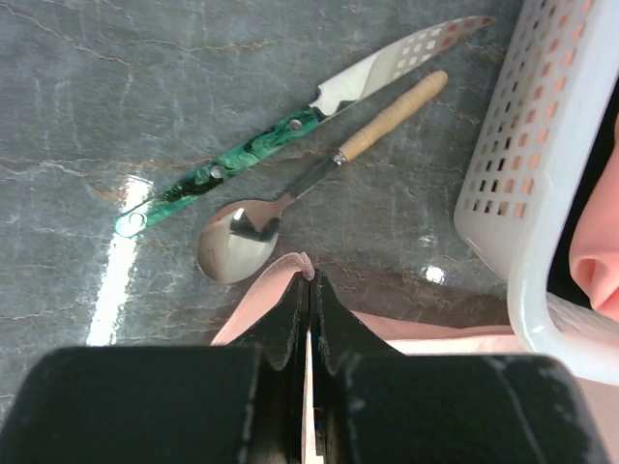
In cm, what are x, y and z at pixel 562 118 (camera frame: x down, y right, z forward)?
(-3.7, 7.9, 12.0)

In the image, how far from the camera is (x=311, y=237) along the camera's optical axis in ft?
0.710

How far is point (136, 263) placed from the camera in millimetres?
196

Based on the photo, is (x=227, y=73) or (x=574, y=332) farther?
(x=227, y=73)

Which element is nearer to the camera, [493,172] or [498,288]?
[493,172]

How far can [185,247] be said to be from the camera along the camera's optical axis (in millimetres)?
201

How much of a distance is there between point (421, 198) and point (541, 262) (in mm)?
107

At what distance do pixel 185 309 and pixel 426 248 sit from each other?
146 mm

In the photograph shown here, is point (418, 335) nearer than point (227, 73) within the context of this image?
No

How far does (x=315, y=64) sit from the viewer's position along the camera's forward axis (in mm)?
199

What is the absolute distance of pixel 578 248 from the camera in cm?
15.9

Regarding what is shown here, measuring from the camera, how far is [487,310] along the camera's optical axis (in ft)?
0.839

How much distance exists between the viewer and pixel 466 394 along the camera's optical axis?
0.032m

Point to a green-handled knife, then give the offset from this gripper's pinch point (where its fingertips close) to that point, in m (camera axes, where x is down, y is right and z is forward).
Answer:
[242,159], offset (-0.056, -0.035, 0.043)

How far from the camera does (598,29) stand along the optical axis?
11.7 cm

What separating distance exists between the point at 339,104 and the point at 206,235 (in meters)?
0.098

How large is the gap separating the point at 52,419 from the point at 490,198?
188mm

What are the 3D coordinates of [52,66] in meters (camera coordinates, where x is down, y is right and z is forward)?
(-0.077, -0.120, 0.172)

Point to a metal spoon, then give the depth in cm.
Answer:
(237, 242), 18.9 cm
